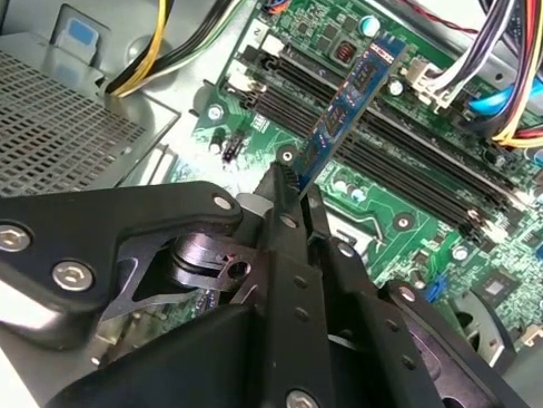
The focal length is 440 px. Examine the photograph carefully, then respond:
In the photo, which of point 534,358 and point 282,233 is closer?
point 282,233

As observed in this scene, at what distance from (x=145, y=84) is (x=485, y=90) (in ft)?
0.539

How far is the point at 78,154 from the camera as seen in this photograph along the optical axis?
0.502 feet

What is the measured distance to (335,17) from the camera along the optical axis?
8.07 inches

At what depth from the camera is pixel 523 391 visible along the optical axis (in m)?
0.272

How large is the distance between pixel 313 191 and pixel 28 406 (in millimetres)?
116

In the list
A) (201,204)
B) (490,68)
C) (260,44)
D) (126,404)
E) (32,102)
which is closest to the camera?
(126,404)

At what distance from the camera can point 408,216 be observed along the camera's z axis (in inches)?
9.64

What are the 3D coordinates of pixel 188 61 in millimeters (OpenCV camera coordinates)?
(-42, -72, 225)

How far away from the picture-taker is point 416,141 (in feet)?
0.717

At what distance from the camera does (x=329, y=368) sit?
7.5cm

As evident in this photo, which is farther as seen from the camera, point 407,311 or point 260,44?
point 260,44

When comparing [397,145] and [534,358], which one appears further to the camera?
[534,358]

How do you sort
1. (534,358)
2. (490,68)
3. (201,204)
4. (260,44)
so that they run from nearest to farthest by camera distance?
1. (201,204)
2. (260,44)
3. (490,68)
4. (534,358)

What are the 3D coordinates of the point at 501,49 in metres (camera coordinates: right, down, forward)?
(0.111, -0.074, 0.218)

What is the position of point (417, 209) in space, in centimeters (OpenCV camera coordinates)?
(8.0, 0.3, 24.3)

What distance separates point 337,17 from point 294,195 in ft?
0.340

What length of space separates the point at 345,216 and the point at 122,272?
16.7cm

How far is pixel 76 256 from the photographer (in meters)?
0.075

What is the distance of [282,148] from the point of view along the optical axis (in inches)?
9.14

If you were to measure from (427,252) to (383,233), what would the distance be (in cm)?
3.0

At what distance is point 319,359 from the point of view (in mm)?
76
